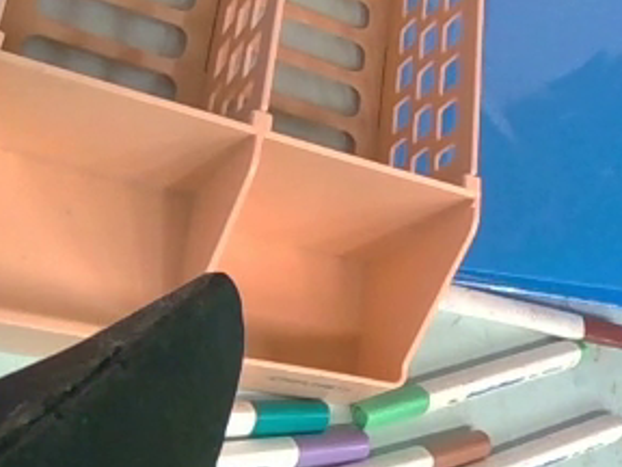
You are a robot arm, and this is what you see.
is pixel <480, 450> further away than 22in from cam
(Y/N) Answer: N
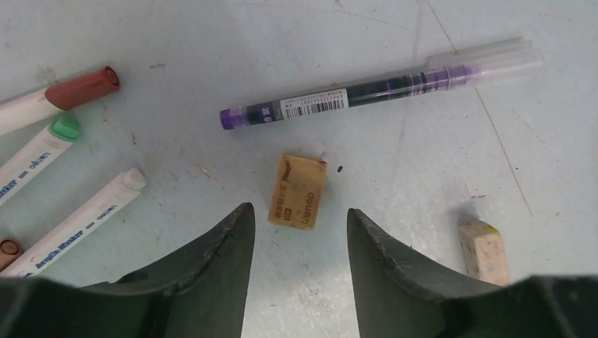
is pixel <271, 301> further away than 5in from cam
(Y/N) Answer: Y
